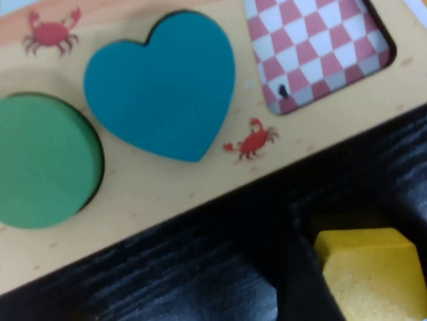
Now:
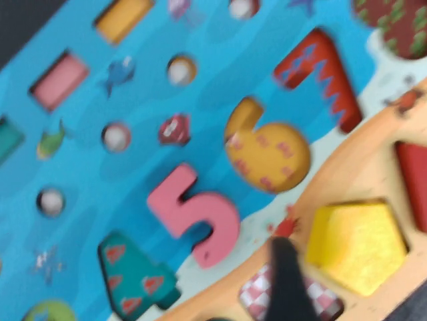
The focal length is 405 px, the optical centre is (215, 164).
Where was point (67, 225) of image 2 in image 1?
out of view
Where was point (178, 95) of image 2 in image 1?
out of view
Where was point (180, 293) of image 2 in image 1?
out of view
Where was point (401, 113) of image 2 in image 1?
out of view
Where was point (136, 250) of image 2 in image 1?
out of view
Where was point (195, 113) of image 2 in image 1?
out of view
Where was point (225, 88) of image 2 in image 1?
out of view
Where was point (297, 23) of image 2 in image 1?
out of view
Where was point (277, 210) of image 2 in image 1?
out of view
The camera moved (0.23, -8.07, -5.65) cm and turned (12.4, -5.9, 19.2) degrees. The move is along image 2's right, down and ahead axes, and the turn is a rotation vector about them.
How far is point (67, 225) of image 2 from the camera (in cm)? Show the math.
In image 1: out of view, so can't triangulate
Depth by eye ≈ 15.7 cm
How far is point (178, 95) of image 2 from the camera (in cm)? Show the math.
In image 1: out of view, so can't triangulate
Depth by eye ≈ 15.2 cm
